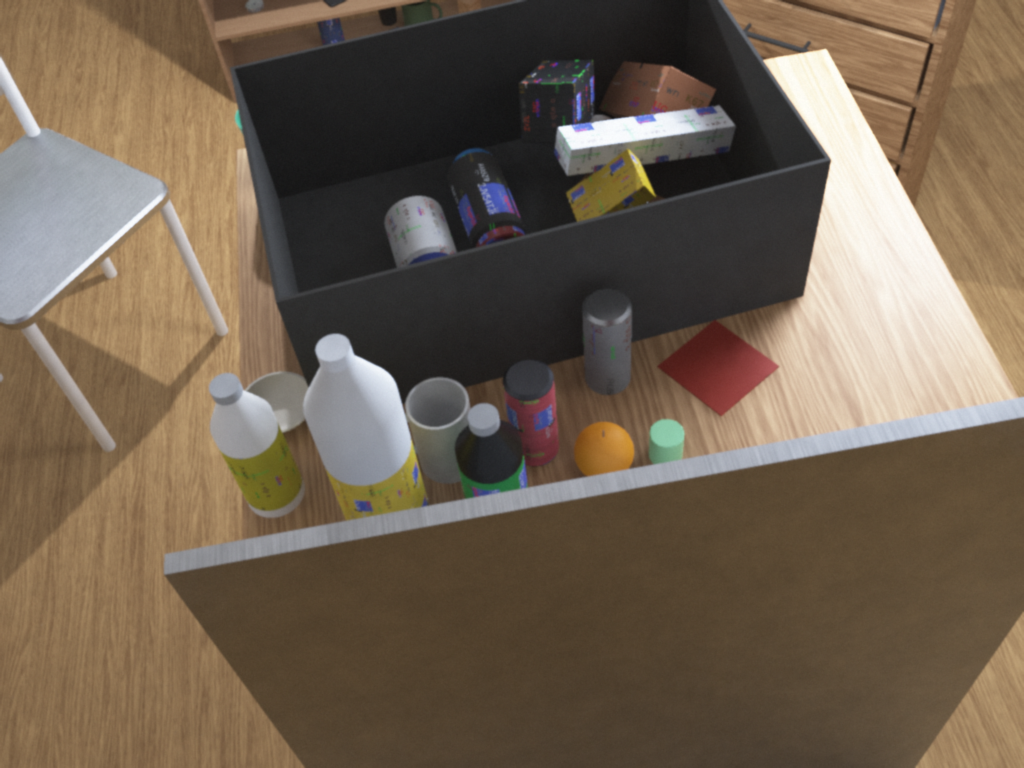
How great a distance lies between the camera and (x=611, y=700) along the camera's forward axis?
134.1 centimetres

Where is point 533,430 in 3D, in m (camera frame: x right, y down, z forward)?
(0.023, 0.049, 1.160)

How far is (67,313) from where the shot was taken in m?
2.700

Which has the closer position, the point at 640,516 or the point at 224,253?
the point at 640,516

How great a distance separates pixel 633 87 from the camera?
4.645ft

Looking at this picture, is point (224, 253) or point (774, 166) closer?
point (774, 166)

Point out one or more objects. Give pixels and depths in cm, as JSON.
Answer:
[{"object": "jar", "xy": [484, 199], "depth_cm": 133.6}, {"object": "box", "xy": [653, 91], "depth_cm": 134.4}]

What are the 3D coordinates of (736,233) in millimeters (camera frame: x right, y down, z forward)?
(248, -166, 1212)

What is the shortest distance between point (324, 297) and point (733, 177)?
0.620 meters

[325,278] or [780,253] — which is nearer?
[780,253]

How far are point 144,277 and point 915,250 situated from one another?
6.534ft

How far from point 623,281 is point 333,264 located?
0.413 meters

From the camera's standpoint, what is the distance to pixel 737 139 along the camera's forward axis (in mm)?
1402

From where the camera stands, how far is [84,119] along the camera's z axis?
314.7cm

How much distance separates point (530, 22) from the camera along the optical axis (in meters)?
1.399

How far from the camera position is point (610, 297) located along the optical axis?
46.62 inches

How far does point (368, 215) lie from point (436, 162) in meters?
0.131

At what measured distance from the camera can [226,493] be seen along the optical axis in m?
2.350
